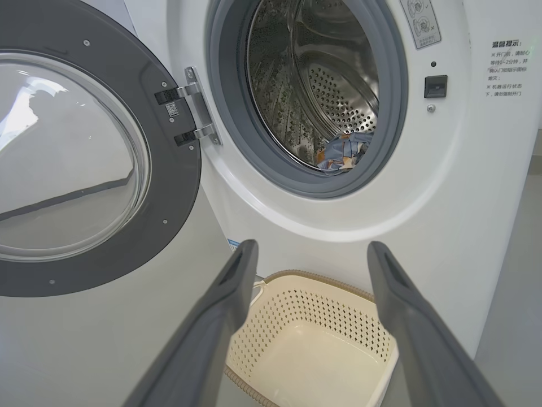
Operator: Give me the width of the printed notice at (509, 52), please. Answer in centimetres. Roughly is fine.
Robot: 3
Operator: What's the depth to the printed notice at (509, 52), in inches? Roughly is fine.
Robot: 9
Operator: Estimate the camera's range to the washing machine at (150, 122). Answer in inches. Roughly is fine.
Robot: 17
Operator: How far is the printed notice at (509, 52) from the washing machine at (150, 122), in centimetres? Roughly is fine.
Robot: 46
